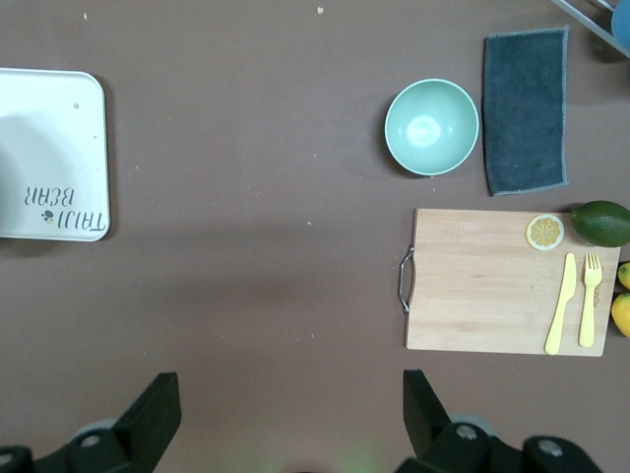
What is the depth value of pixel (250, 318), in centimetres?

64.7 cm

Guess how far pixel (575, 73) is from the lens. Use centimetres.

56.9 cm

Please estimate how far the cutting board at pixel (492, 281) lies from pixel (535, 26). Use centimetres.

39.1 cm

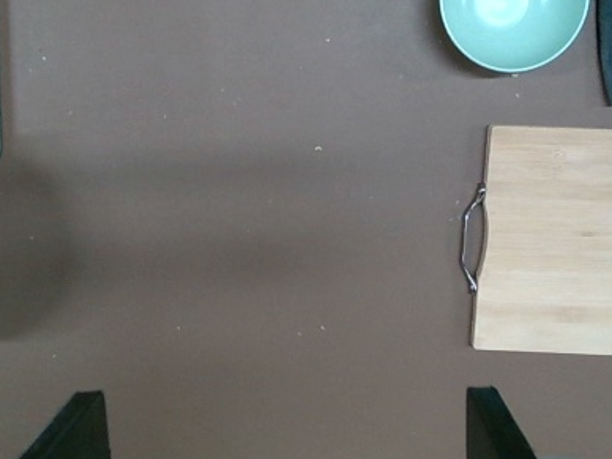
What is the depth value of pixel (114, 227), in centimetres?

64.9 cm

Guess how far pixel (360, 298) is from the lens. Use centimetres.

65.3 cm

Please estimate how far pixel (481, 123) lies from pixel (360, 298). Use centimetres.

22.1 cm

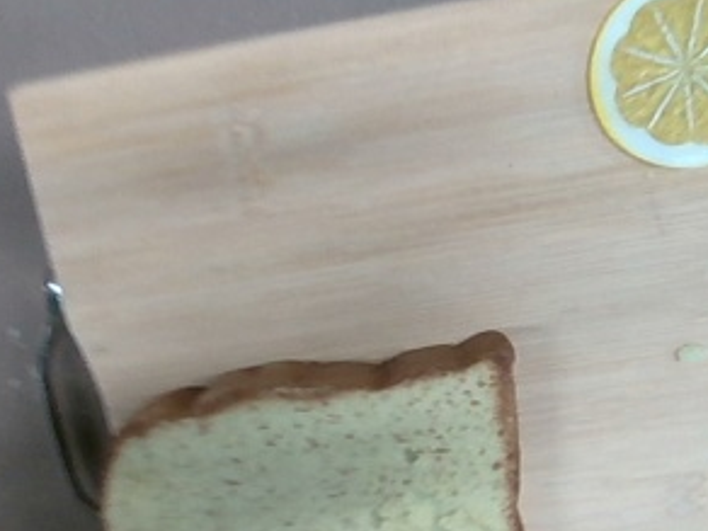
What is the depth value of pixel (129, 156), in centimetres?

29.4 cm

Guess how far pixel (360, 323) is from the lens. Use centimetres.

31.3 cm

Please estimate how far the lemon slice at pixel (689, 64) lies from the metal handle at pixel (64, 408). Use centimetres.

23.3 cm

